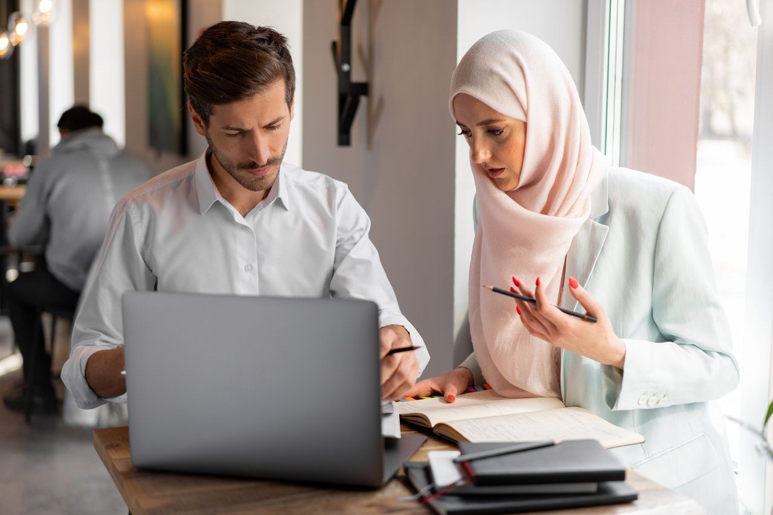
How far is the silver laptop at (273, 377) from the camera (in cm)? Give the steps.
Opposite edges: (128, 428), (423, 439)
Real size ≈ 38.5 cm
Size in the image = √((423 - 128)² + (439 - 428)²) = 295 px
Focal length ≈ 820 px
Depth = focal length · real size / size in the image = 820 · 38.5 / 295 = 107.0 cm
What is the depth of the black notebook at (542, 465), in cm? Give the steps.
Opposite edges: (461, 466), (620, 462)
Real size ≈ 19.7 cm
Size in the image = √((620 - 461)² + (466 - 462)²) = 159 px
Depth = focal length · real size / size in the image = 820 · 19.7 / 159 = 101.6 cm
